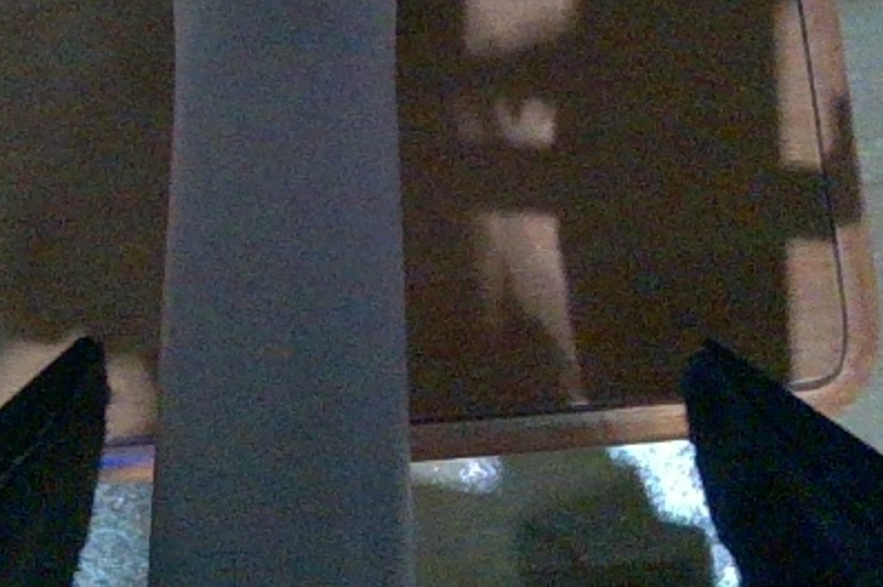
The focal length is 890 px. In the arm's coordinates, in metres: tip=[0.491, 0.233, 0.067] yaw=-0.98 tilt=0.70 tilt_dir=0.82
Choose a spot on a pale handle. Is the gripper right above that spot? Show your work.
Pale handle: pixel (274, 76)
Where the gripper would land: (387, 373)
Gap right in the image ≈ -0.010 m
Gap up in the image ≈ 0.031 m
Image right, in the arm's axes = (cos(yaw), sin(yaw)) = (cos(-0.98), sin(-0.98)) = (0.557, -0.830)
Image up, in the arm's axes = (-sin(yaw), cos(yaw)) = (0.830, 0.557)
Move = gap right * image right + gap up * image up = -0.010 * (0.557, -0.830) + 0.031 * (0.830, 0.557) = (0.020, 0.026) m
New position = tip + move = (0.491, 0.233) + (0.020, 0.026) = (0.511, 0.259) m
Length of the move = sqrt(0.020^2 + 0.026^2) = 0.033 m
Lined up (within 0.02 m)? 0.033 >= 0.02, so no
